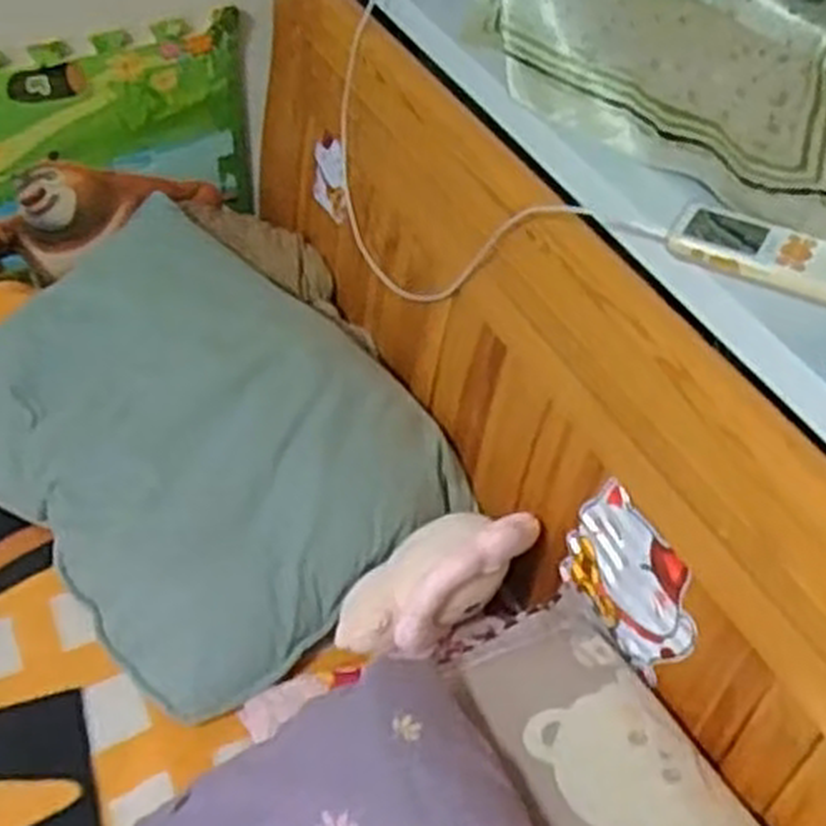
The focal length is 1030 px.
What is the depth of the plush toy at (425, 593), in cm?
88.0
